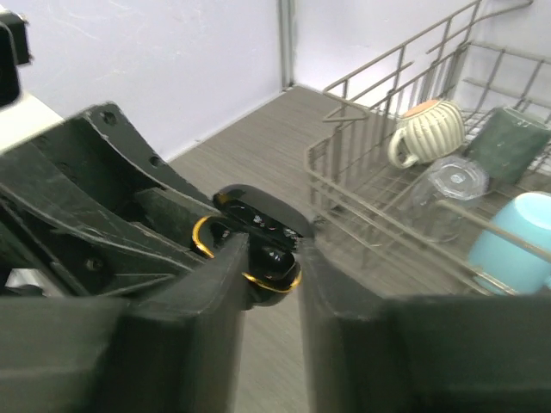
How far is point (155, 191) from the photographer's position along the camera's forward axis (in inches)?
6.89

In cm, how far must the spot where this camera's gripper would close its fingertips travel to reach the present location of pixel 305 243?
2.1

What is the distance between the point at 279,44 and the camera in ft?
2.774

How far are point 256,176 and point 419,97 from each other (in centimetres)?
32.0

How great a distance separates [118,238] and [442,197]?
36.5 centimetres

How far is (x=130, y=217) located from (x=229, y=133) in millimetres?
560

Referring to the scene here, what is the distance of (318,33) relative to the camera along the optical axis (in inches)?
31.14

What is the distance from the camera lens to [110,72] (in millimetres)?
580

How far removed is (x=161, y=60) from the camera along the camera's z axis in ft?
2.097

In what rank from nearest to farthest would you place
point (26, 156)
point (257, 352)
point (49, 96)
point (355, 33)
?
1. point (26, 156)
2. point (257, 352)
3. point (49, 96)
4. point (355, 33)

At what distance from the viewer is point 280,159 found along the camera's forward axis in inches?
25.75

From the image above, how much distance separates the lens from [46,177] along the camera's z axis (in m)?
0.145

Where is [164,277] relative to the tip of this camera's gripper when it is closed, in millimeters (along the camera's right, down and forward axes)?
(-49, 15, 6)

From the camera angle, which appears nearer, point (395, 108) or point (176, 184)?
point (176, 184)

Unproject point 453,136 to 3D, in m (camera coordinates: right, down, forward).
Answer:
(0.258, -0.102, 0.490)

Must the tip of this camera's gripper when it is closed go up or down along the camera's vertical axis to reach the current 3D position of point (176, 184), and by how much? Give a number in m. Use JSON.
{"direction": "up", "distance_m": 0.029}

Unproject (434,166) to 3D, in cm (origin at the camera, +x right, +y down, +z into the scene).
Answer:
(19.4, -4.9, 41.3)

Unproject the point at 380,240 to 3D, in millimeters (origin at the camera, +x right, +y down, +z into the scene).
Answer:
(155, 51, 500)

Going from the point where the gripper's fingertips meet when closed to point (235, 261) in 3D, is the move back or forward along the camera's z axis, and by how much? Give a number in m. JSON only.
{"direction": "back", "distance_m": 0.033}

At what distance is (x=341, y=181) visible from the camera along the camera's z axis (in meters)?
0.600

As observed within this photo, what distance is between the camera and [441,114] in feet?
1.588

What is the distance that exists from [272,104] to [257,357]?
58.0 centimetres

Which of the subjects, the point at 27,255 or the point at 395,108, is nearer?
the point at 27,255

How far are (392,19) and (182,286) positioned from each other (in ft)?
2.420

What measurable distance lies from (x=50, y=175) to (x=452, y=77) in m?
0.675

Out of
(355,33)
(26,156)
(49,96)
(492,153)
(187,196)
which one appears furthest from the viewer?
(355,33)

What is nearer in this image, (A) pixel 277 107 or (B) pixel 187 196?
(B) pixel 187 196
